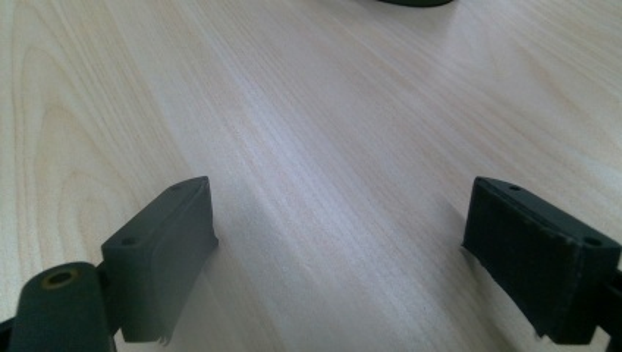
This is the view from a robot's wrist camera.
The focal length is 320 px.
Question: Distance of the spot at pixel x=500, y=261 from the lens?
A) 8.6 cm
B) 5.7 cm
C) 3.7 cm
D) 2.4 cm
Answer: A)

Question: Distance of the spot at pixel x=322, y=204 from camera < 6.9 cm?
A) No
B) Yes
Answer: A)

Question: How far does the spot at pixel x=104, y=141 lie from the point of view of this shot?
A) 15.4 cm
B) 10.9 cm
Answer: A)

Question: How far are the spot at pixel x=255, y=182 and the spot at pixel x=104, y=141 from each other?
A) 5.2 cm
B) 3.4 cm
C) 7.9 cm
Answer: C)

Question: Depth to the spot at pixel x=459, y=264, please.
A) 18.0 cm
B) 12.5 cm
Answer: B)

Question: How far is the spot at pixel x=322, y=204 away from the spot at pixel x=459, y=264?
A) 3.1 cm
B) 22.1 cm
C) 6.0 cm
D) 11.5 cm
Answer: C)

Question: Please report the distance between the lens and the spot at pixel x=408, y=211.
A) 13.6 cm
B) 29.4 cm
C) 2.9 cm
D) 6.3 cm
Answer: A)

